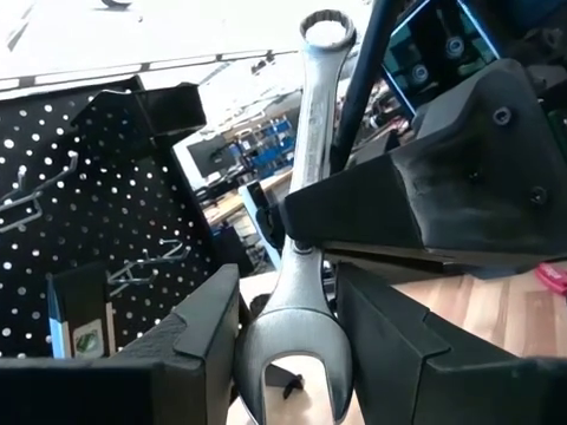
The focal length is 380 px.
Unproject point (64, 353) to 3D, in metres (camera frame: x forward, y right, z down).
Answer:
(0.258, -0.155, 0.100)

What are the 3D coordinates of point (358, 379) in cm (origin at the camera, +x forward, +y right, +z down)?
(9.0, 1.7, 3.9)

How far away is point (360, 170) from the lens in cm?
11.7

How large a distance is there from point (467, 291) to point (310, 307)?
50.0 cm

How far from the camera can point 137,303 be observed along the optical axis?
1.356 ft

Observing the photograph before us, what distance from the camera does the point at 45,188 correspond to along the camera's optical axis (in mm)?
358

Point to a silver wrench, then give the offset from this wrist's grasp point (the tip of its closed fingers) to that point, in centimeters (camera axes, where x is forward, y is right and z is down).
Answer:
(300, 288), offset (-1.1, 0.1, 0.0)

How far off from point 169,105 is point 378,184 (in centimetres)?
28.8

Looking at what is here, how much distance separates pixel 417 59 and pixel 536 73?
0.170 feet

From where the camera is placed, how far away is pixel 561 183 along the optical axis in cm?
11.1

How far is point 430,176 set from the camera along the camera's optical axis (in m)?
0.120

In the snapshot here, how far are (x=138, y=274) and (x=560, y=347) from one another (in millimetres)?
429

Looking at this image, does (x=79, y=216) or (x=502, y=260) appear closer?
(x=502, y=260)

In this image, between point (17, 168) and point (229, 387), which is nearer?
point (229, 387)

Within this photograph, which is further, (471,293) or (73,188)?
(471,293)

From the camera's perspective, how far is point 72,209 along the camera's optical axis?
37.8 centimetres

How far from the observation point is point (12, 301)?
318mm

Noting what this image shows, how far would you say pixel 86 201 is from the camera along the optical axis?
0.390 meters
